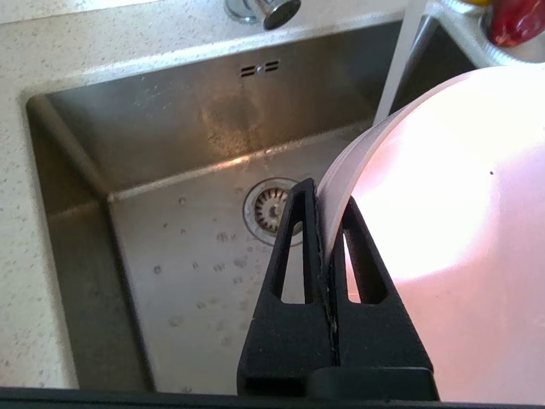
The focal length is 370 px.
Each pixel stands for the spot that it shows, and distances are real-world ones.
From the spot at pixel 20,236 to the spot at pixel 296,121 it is 39 cm.
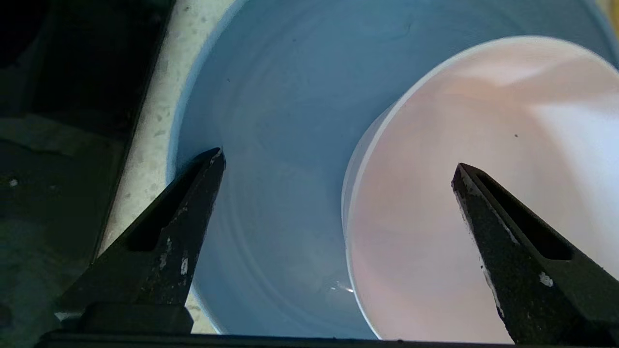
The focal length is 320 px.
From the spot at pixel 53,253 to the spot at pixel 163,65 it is 10 cm.
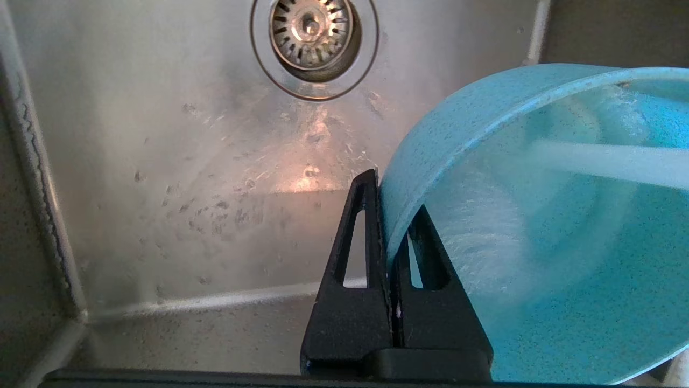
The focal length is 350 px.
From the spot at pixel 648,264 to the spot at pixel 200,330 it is 34 cm.
